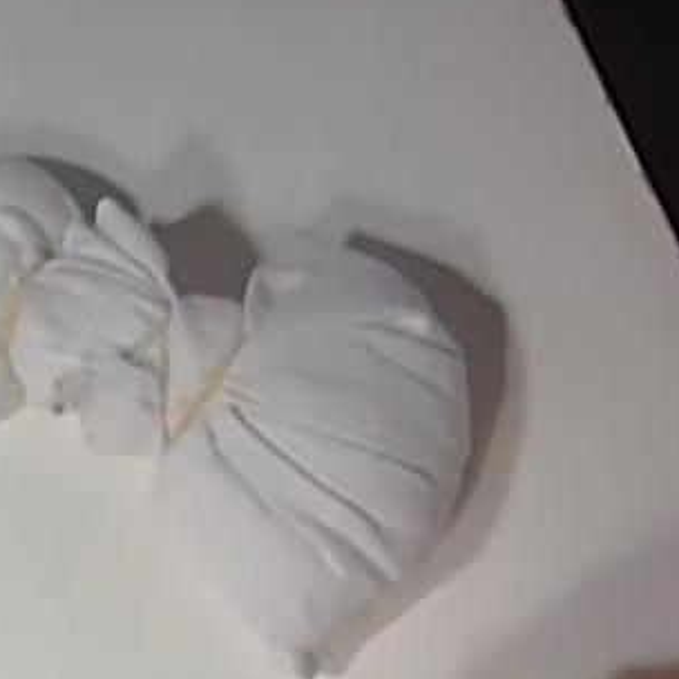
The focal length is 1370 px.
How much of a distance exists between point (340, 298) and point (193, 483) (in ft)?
0.18

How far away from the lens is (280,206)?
36.7 cm

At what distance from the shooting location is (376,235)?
0.36 m

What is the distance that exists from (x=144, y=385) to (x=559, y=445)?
102 millimetres

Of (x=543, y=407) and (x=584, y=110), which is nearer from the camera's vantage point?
(x=543, y=407)

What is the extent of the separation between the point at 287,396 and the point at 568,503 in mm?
79

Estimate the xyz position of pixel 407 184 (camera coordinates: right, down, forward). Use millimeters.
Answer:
(18, -41, 370)

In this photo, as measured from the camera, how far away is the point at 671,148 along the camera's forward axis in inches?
44.61

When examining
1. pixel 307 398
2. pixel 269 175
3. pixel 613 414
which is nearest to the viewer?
pixel 307 398

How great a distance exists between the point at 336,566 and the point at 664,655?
0.08 m

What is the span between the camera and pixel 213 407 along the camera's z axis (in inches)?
11.63

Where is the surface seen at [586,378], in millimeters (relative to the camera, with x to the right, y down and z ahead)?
(61, 10, 341)

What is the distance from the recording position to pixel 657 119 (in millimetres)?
1132

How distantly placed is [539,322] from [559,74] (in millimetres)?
76

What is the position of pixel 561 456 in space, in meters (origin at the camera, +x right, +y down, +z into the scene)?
(0.054, 0.028, 0.331)

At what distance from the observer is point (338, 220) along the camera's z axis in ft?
1.20

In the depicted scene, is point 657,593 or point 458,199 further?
point 458,199

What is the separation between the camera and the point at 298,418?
293 mm

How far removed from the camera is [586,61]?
1.248 feet

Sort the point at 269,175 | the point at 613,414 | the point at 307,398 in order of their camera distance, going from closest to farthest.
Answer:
the point at 307,398, the point at 613,414, the point at 269,175

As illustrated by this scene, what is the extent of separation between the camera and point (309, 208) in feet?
1.20
